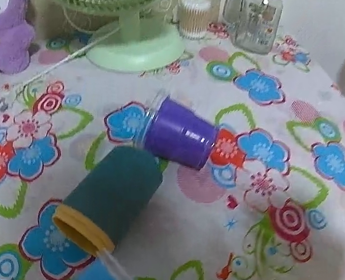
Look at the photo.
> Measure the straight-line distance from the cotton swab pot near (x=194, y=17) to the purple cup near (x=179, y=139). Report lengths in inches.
12.5
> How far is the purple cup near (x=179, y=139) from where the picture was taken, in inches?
12.8
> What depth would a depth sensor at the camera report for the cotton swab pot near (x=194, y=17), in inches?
21.1
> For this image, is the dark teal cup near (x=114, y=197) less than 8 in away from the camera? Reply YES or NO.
NO
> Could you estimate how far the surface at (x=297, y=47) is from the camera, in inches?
23.4
